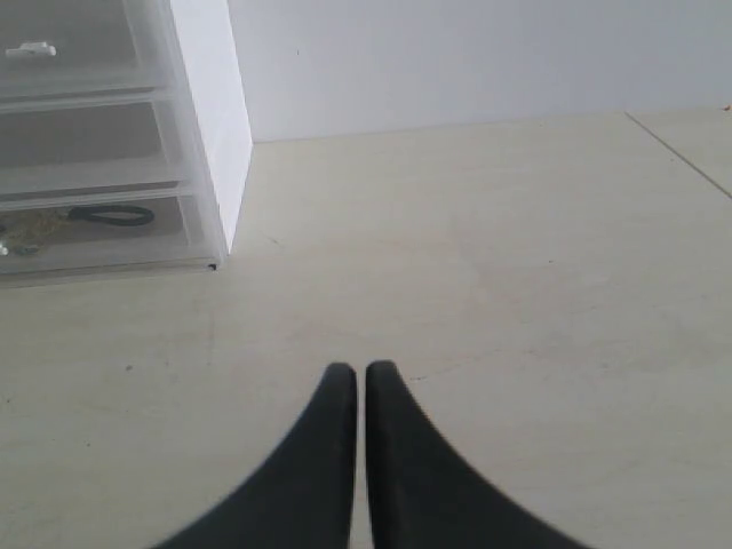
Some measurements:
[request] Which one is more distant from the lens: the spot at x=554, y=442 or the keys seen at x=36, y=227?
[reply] keys seen at x=36, y=227
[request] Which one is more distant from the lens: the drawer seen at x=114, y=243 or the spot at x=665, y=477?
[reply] drawer seen at x=114, y=243
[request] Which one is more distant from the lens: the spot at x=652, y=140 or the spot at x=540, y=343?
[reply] spot at x=652, y=140
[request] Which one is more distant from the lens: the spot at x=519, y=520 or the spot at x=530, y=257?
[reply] spot at x=530, y=257
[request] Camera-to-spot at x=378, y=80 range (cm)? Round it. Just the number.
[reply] 64
